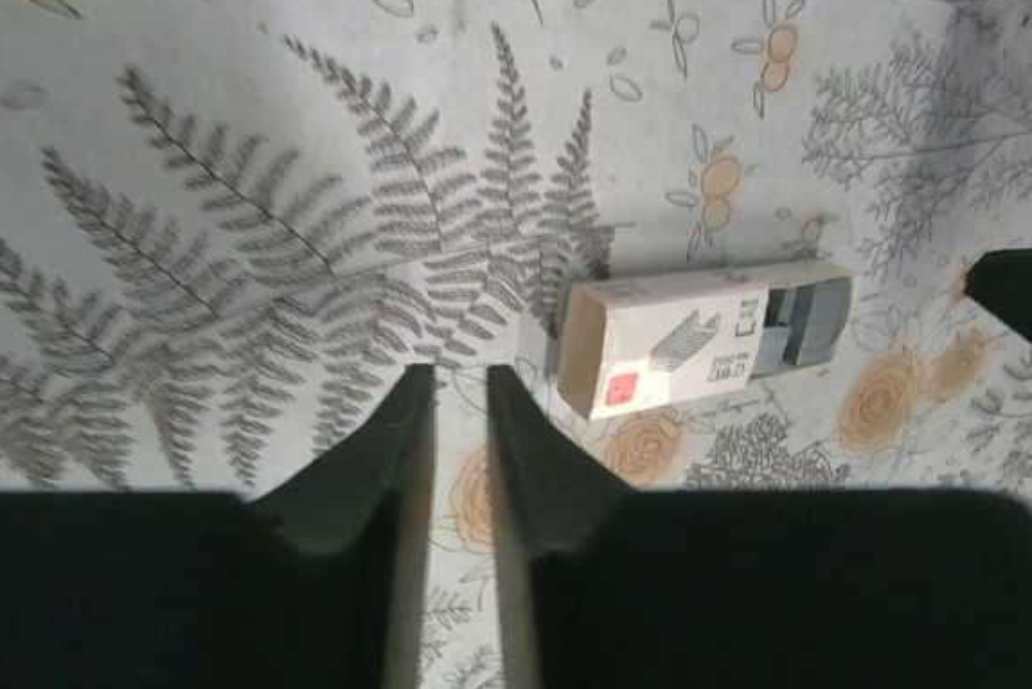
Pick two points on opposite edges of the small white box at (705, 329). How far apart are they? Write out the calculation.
Actual size ≈ 3.3 cm
Edge pixels: (700, 272), (712, 394)
Size in pixels = √((712 - 700)² + (394 - 272)²) = 123 px
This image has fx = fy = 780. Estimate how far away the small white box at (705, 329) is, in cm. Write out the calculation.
Depth = focal length · actual size / size in pixels = 780 · 3.3 / 123 = 20.9 cm
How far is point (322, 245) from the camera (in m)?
0.161
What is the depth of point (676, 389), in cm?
19.9
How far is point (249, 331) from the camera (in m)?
0.161
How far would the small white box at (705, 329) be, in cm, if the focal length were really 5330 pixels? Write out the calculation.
Depth = focal length · actual size / size in pixels = 5330 · 3.3 / 123 = 143.0 cm
